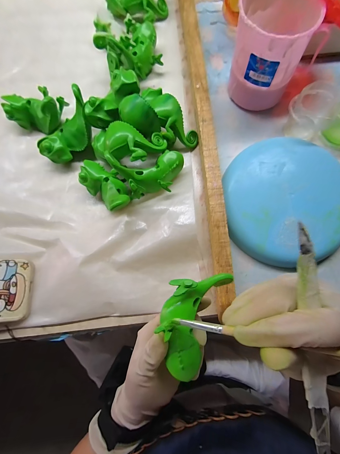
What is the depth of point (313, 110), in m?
0.256
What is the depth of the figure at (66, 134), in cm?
25.7
